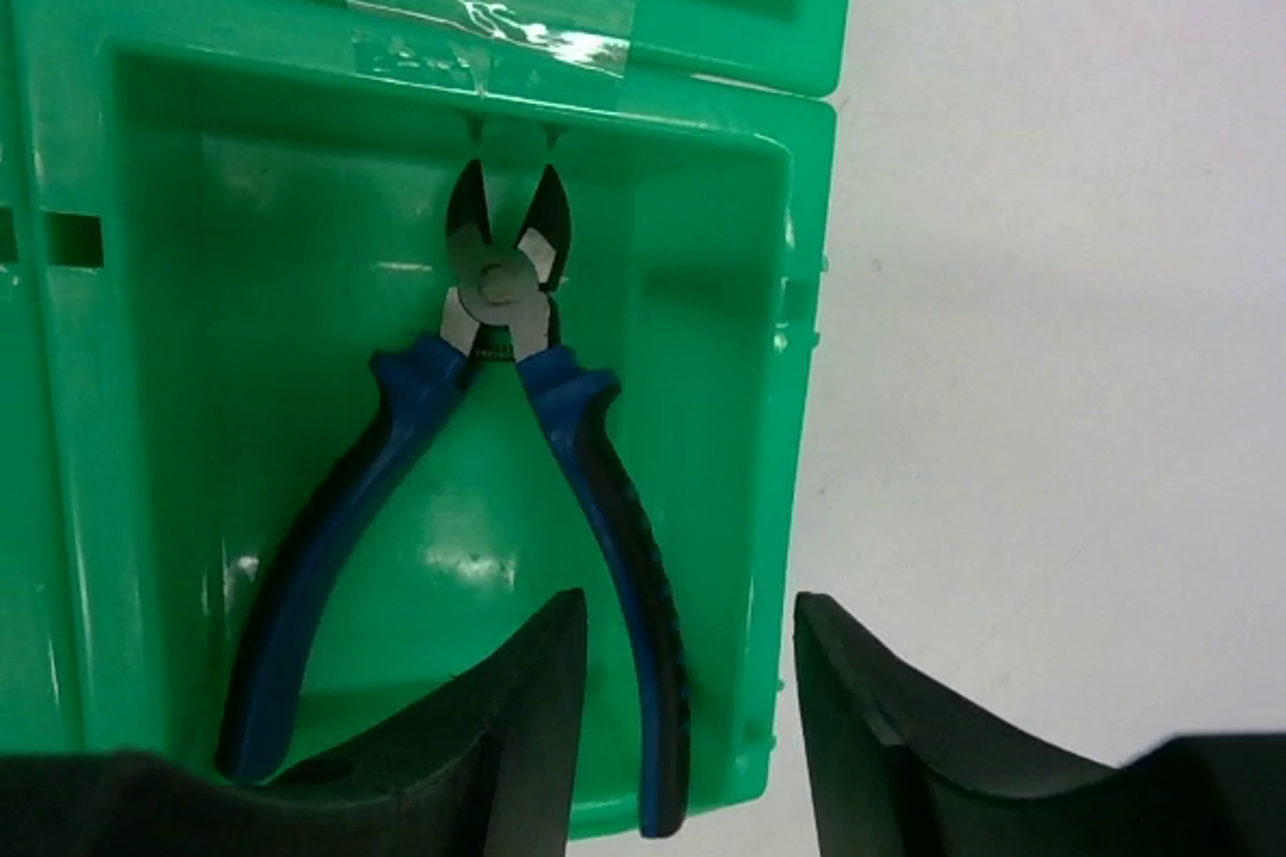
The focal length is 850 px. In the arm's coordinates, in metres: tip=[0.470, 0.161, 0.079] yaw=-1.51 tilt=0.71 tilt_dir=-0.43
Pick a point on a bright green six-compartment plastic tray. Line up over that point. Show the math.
Bright green six-compartment plastic tray: pixel (227, 182)
Spot straight below the gripper: (626, 554)
Gap right in the picture ≈ -0.072 m
Gap up in the picture ≈ 0.078 m
Picture right, in the arm's axes = (cos(yaw), sin(yaw)) = (cos(-1.51), sin(-1.51)) = (0.061, -0.998)
Picture up, in the arm's axes = (-sin(yaw), cos(yaw)) = (0.998, 0.061)
Move = gap right × picture right + gap up × picture up = -0.072 × (0.061, -0.998) + 0.078 × (0.998, 0.061) = (0.073, 0.077) m
New position = tip + move = (0.470, 0.161) + (0.073, 0.077) = (0.543, 0.238) m
Length of the move = √(0.073² + 0.077²) = 0.106 m
Lined up before the move (within 0.02 m)? 0.106 ≥ 0.02, so no
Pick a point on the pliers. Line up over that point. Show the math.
Pliers: pixel (505, 286)
Spot straight below the gripper: (626, 554)
Gap right in the picture ≈ -0.019 m
Gap up in the picture ≈ 0.056 m
Picture right, in the arm's axes = (cos(yaw), sin(yaw)) = (cos(-1.51), sin(-1.51)) = (0.061, -0.998)
Picture up, in the arm's axes = (-sin(yaw), cos(yaw)) = (0.998, 0.061)
Move = gap right × picture right + gap up × picture up = -0.019 × (0.061, -0.998) + 0.056 × (0.998, 0.061) = (0.055, 0.022) m
New position = tip + move = (0.470, 0.161) + (0.055, 0.022) = (0.525, 0.183) m
Length of the move = √(0.055² + 0.022²) = 0.059 m
Lined up before the move (within 0.02 m)? 0.059 ≥ 0.02, so no
